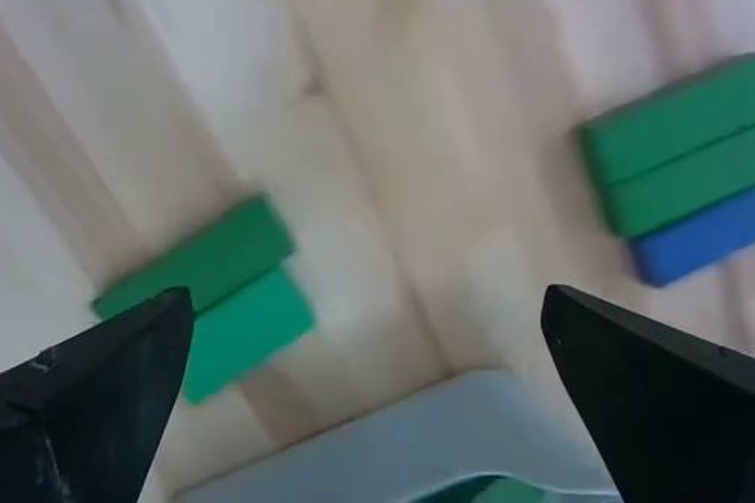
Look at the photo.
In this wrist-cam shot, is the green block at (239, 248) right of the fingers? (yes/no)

No

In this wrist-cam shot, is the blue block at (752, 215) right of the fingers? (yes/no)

Yes

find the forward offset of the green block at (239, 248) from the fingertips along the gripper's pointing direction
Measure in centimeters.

7.1cm ahead.

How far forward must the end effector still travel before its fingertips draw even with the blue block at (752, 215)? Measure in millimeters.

Estimated 89mm.

